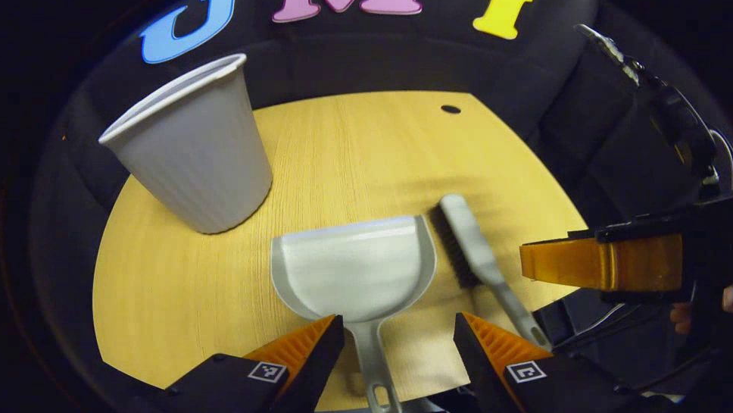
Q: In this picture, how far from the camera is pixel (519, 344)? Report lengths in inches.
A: About 2.9 in
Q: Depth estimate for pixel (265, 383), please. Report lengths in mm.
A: About 55 mm
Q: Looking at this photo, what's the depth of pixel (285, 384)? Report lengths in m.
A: About 0.060 m
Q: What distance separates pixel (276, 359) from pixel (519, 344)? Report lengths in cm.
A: About 10.7 cm
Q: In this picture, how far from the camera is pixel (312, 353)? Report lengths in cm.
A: About 8.7 cm
